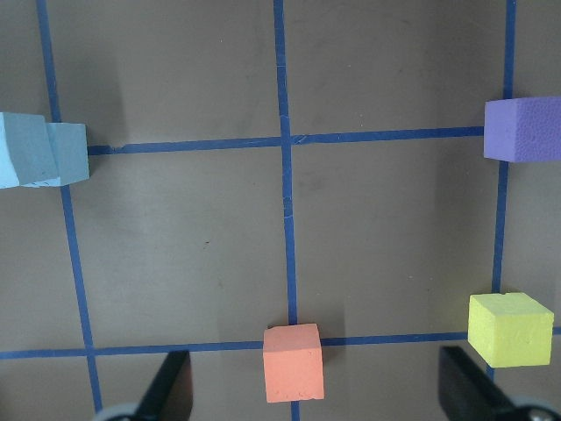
Prompt: Could you tell me the width of the block near (293,363)? No need to be exact.
Response: I'd estimate 6 cm.

